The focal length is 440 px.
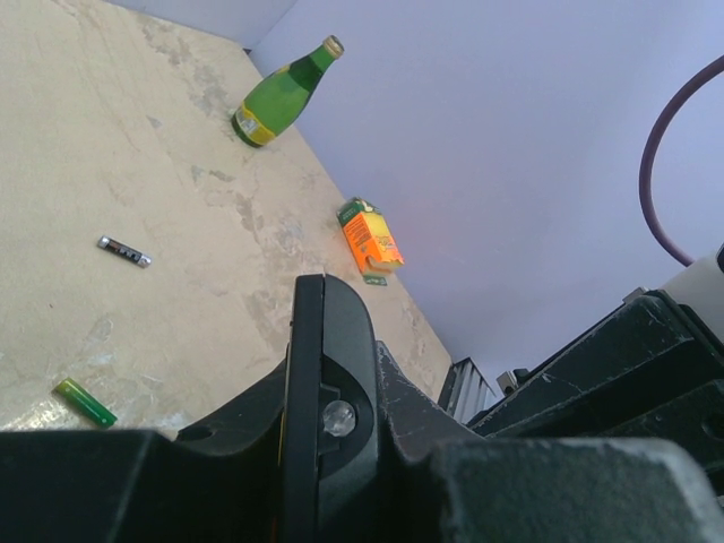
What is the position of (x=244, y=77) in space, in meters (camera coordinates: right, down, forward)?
(-0.210, -0.335, 0.742)

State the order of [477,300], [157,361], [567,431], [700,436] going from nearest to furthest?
[700,436] → [567,431] → [157,361] → [477,300]

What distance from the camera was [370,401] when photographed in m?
0.063

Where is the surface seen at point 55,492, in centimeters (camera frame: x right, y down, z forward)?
(-2.2, 1.5, 3.0)

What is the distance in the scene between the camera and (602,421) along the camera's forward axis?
0.166 meters

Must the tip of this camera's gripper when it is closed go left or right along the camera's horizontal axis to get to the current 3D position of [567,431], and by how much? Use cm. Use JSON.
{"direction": "right", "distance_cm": 8.5}

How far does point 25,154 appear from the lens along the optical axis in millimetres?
354

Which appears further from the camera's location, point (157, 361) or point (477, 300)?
point (477, 300)

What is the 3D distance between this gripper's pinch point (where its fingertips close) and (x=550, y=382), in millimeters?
83

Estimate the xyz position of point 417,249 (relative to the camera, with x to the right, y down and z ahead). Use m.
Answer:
(0.092, -0.048, 0.835)

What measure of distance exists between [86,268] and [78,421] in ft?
0.397

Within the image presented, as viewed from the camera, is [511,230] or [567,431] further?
[511,230]

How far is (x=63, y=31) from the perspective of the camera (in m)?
0.458

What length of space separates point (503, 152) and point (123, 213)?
58.1cm

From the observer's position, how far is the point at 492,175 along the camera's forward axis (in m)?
0.753

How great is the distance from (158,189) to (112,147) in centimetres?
5.6

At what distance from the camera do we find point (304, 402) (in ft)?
0.203

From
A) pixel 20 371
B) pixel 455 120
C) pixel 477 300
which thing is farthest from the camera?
pixel 477 300

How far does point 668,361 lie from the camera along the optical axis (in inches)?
6.01

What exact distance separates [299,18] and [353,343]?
2.877 ft

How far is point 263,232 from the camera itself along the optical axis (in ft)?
1.831

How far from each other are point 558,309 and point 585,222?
0.160 metres

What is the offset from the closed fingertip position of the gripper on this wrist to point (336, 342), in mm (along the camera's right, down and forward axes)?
(3, -14, -81)

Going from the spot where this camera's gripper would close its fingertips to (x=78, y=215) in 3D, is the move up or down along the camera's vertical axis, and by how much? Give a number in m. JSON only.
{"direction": "up", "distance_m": 0.074}

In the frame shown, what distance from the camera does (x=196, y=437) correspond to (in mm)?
69

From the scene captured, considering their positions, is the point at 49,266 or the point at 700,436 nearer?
the point at 700,436

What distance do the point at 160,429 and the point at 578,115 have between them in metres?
0.702
